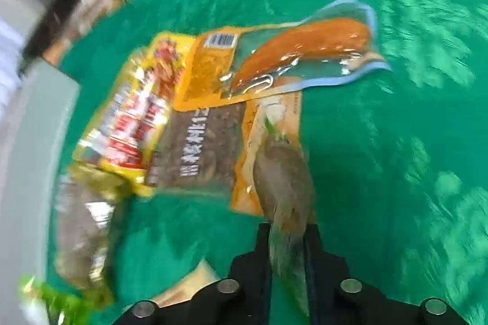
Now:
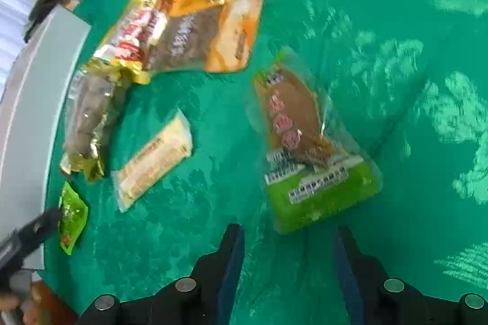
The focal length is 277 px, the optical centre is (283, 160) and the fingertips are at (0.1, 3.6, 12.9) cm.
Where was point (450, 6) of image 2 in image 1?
out of view
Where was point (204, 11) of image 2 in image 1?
[219, 110]
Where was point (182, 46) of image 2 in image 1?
[194, 163]
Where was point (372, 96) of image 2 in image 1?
[454, 267]
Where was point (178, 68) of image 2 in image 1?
[193, 191]
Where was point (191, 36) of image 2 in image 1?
[206, 149]
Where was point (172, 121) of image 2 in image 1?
[195, 270]
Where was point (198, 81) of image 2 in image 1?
[222, 216]
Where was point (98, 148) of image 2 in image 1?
[101, 274]
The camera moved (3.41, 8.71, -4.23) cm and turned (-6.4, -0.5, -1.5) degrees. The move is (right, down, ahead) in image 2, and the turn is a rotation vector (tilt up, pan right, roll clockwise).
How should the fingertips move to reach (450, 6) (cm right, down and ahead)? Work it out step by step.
Same point in image 1: out of view, so can't triangulate
Depth by eye: about 15.6 cm
Right of the camera: about 12.5 cm
Down from the camera: about -11.6 cm
Offset = (right, down, depth) - fingertips = (12.5, -11.6, 15.6) - (0.1, 3.6, 12.9) = (12.4, -15.2, 2.7) cm
Between the fingers? no
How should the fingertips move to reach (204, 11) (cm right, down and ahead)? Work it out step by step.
Same point in image 1: (219, 110)
Lens distortion: too large to triangulate
Depth by eye: about 23.7 cm
Right of the camera: about -7.9 cm
Down from the camera: about -14.8 cm
Offset = (right, down, depth) - fingertips = (-7.9, -14.8, 23.7) - (0.1, 3.6, 12.9) = (-8.0, -18.4, 10.8) cm
Between the fingers? no
